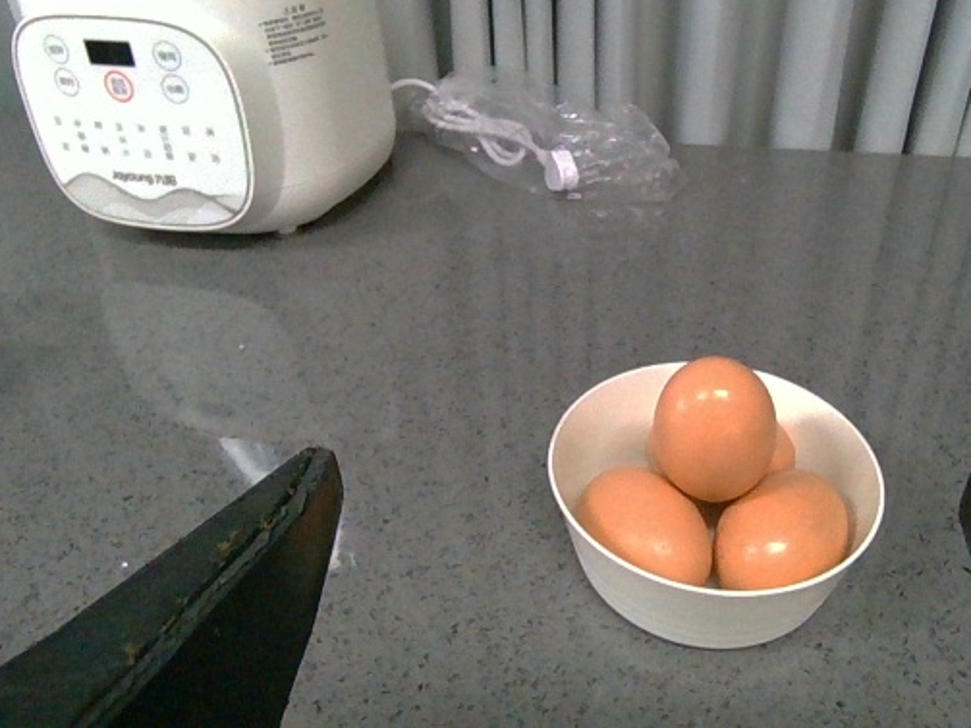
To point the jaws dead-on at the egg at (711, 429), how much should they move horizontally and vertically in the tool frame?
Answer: 0.035 m right / 0.091 m down.
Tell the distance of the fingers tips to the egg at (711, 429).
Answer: 0.156 m.
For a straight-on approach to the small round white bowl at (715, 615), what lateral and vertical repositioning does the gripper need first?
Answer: 0.035 m right / 0.132 m down.
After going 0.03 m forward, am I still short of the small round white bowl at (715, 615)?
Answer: Yes.
